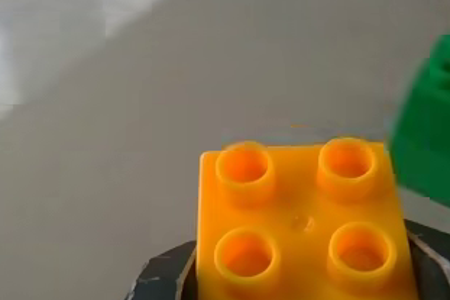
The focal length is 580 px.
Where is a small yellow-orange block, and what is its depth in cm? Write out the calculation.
Pixel: (304, 263)
Edge pixels: (197, 273), (409, 267)
Size in the image = sqrt((409 - 197)^2 + (273 - 267)^2) = 212 px
Actual size ≈ 3.1 cm
Depth = focal length * actual size / size in the image = 580 * 3.1 / 212 = 8.5 cm
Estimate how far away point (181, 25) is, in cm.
21.6
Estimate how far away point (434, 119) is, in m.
0.160
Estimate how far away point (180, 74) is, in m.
0.197
